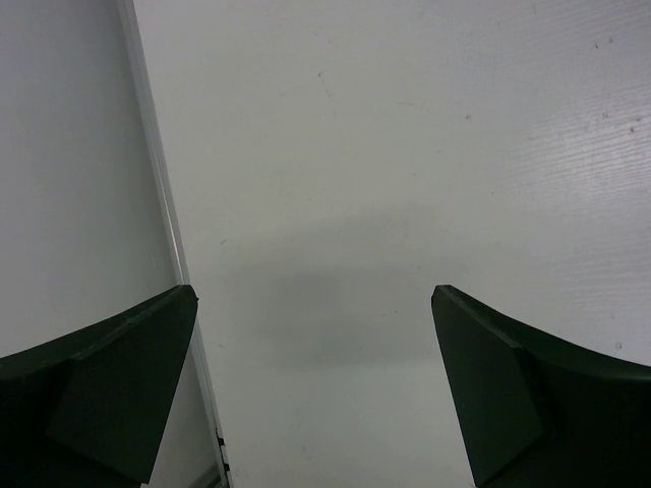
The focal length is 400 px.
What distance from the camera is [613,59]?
24.7 cm

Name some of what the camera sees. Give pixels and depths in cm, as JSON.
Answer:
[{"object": "bare desk", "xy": [408, 183], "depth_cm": 30.6}]

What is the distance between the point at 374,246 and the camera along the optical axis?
32.2cm

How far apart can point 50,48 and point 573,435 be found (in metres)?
0.538

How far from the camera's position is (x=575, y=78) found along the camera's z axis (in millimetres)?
256

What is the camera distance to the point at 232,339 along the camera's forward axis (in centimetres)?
38.9

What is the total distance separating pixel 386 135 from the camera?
30.8 cm

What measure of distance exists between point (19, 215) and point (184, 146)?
0.162 m

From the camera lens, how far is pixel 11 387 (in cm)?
6.4

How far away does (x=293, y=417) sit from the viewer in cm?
37.2

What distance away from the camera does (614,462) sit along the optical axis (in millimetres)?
60

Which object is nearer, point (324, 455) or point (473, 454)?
point (473, 454)

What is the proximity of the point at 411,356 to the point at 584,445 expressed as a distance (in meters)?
0.264

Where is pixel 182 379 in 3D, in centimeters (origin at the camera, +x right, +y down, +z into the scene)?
(-18.3, 16.4, 49.7)

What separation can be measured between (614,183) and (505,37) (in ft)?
0.401

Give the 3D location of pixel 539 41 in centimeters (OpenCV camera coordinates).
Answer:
(14.1, -13.9, 26.1)

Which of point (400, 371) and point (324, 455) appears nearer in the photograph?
point (400, 371)

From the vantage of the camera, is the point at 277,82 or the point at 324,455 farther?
the point at 324,455
